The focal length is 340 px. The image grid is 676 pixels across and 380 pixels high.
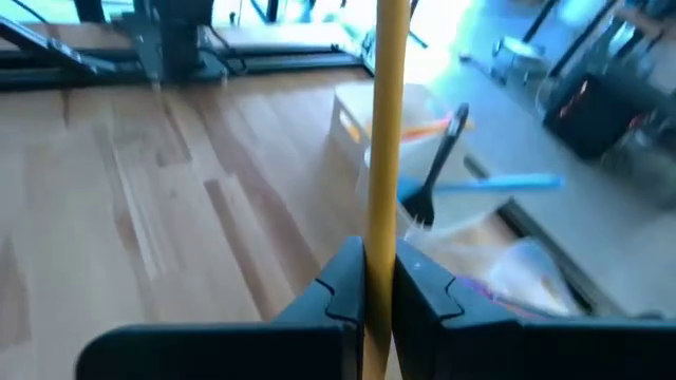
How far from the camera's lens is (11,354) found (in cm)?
28.2

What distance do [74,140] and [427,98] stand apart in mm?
533

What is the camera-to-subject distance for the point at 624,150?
2.69 m

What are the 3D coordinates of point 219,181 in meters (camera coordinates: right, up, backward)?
(-0.168, 0.012, -0.457)

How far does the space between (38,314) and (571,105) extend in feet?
10.07

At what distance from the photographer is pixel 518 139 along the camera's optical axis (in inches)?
97.82

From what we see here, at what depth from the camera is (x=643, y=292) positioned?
72.82 inches

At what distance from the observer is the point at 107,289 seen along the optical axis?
1.092ft

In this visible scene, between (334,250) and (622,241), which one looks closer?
(334,250)

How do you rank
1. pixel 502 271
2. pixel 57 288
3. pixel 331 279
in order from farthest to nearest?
pixel 502 271 → pixel 57 288 → pixel 331 279

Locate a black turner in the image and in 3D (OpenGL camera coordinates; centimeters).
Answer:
(435, 174), at (13.0, 2.2, -48.6)

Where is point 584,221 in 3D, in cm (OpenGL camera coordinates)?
(150.0, -19.4, -211.7)

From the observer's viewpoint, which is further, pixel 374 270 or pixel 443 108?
pixel 443 108

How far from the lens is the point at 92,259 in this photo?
1.138 feet

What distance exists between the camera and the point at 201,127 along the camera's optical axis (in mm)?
510

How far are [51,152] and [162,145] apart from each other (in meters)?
0.12

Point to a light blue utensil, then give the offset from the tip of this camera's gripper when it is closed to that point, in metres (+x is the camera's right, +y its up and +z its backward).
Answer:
(496, 184), offset (0.200, 0.027, -0.362)

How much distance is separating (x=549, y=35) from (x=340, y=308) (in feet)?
13.82

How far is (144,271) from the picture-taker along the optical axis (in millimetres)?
354
